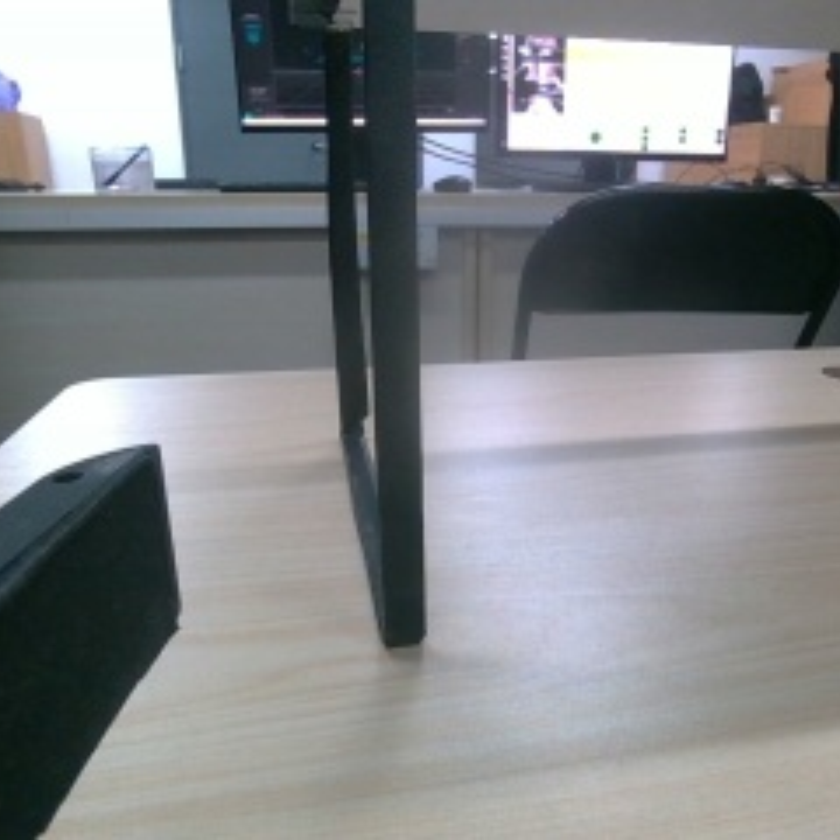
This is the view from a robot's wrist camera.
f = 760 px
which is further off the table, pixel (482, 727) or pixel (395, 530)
Pixel (395, 530)
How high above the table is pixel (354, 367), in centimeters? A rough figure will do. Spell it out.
Four centimetres
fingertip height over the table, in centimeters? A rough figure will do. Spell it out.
Nine centimetres
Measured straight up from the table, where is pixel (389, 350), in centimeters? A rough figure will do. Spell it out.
Nine centimetres
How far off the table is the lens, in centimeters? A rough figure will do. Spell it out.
Fourteen centimetres
